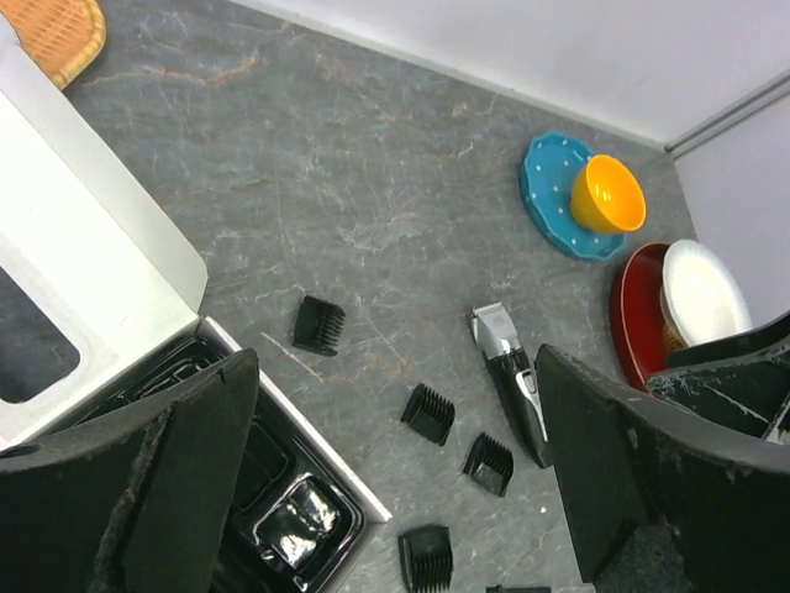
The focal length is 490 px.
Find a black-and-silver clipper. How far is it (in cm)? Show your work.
Position in the image: (495, 334)
Endpoints: (484, 306), (550, 465)
Size in the image = sqrt((550 - 484)^2 + (465 - 306)^2) = 172 px
True size: about 17.8 cm
Distance from the camera = focal length * true size / size in the image = 490 * 17.8 / 172 = 50.7 cm
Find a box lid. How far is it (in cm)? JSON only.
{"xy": [89, 246], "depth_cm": 32.4}
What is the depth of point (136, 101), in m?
0.435
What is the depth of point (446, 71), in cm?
65.7
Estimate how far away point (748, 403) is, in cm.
32.0
